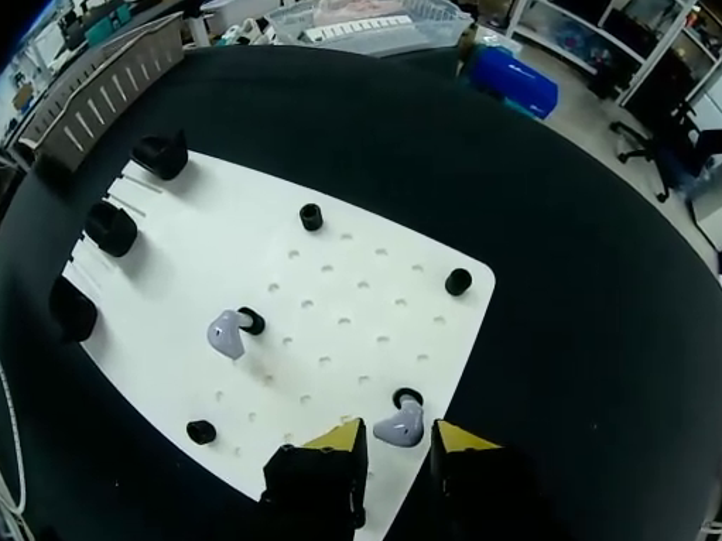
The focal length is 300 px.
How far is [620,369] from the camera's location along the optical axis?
0.424 feet

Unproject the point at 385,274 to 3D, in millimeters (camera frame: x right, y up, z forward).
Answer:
(12, -2, 146)

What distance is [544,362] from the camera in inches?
5.28

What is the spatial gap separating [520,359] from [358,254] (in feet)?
0.334

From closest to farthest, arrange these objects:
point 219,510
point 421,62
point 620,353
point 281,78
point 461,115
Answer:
point 219,510
point 620,353
point 461,115
point 281,78
point 421,62

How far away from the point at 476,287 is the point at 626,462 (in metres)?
0.164

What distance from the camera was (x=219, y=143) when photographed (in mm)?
199

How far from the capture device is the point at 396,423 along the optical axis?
9.1cm

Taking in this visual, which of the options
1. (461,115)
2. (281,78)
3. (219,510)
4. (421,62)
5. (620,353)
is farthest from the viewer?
(421,62)

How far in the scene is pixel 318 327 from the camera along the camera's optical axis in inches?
5.40

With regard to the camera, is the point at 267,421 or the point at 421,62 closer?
the point at 267,421

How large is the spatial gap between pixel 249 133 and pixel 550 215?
8.83 inches

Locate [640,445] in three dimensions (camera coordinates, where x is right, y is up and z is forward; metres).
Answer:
(0.188, -0.114, 0.106)

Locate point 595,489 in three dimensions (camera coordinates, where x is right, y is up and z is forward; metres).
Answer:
(0.140, -0.130, 0.100)

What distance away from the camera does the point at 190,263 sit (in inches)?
6.00

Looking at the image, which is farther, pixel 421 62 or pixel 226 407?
pixel 421 62

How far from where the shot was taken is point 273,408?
12.3 cm

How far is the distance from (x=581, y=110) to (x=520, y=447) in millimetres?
2350

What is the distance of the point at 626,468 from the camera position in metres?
0.102

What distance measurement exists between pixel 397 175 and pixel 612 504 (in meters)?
0.265

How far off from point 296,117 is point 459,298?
0.583 feet

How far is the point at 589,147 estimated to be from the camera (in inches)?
51.46

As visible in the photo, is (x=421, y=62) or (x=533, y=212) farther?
(x=421, y=62)
